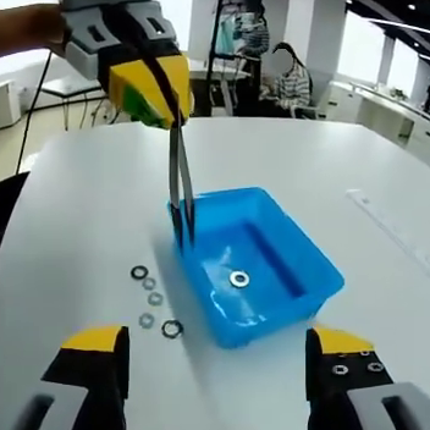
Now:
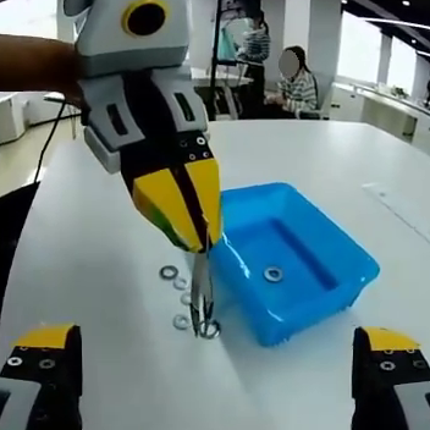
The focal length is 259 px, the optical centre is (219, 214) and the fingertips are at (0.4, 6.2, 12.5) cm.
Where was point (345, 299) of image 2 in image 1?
[309, 308]
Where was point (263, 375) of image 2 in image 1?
[220, 377]
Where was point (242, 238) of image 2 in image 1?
[212, 242]
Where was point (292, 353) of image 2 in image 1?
[253, 358]
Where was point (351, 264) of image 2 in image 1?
[317, 274]
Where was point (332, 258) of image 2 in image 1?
[301, 266]
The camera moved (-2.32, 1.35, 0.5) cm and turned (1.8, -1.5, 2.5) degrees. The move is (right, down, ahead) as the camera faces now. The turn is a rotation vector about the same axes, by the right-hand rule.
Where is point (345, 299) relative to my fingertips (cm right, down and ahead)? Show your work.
Match in image 1: (309, 308)
Lens distortion: too large to triangulate
Depth ~ 18.7 cm
Right of the camera ~ 10.3 cm
Down from the camera ~ 7.1 cm
Offset = (right, down, depth) - fingertips = (10.3, 7.1, 18.7) - (0.4, 6.2, 12.5) = (9.9, 0.9, 6.2) cm
Would the fingertips close on that exact spot? no
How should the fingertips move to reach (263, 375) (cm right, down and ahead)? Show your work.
Match in image 1: (220, 377)
Lens distortion: too large to triangulate
Depth ~ 17.0 cm
Right of the camera ~ 3.4 cm
Down from the camera ~ 12.5 cm
Offset = (right, down, depth) - fingertips = (3.4, 12.5, 17.0) - (0.4, 6.2, 12.5) = (3.0, 6.3, 4.5) cm
Would the fingertips close on that exact spot? no
